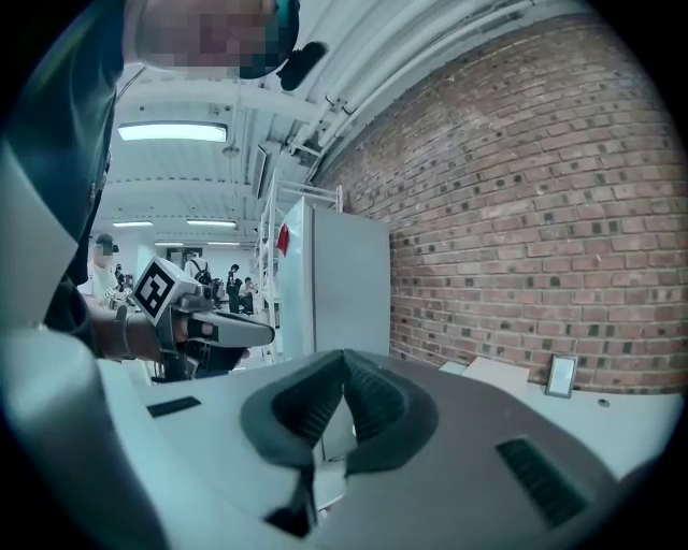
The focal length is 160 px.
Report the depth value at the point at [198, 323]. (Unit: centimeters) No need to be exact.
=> Roughly 15 cm.
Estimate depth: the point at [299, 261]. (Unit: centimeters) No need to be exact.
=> Roughly 67 cm.
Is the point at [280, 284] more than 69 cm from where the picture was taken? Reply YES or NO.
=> YES
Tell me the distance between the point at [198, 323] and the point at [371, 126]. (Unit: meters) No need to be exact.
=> Looks like 1.70 m.
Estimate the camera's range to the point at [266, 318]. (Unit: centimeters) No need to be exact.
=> About 157 cm.
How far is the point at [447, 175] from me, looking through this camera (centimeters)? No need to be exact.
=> Somewhere near 68 cm.
